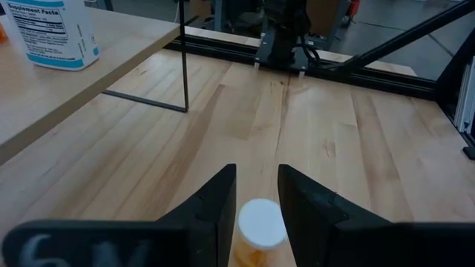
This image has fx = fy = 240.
Sliding the white bottle located at column 52, row 22 straight sideways out of the frame, which way is the shorter trip, right or left? Format: JSON
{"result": "left"}
If a robot sorting these two by position mixed up its rule and ordered them left-to-right instead of right-to-left, which comes first, the white bottle located at column 52, row 22 or the white cap located at column 261, row 225? Format: JSON
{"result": "the white bottle"}
Discarding the one that sits higher in the picture, which of the white bottle located at column 52, row 22 or the white cap located at column 261, row 225 is kept? Format: JSON
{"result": "the white cap"}
